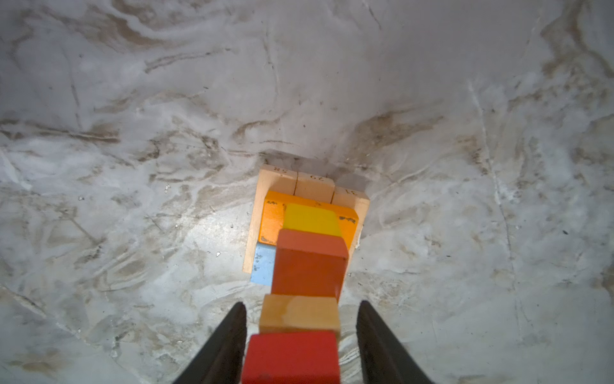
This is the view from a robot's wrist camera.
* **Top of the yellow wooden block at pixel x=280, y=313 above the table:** 0.088 metres.
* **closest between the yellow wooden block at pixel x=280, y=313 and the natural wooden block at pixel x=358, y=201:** The yellow wooden block.
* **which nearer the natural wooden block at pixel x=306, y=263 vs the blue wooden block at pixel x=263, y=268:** The natural wooden block.
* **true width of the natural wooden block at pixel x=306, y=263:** 0.028 metres.
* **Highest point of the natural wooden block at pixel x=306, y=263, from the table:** 0.074 metres.
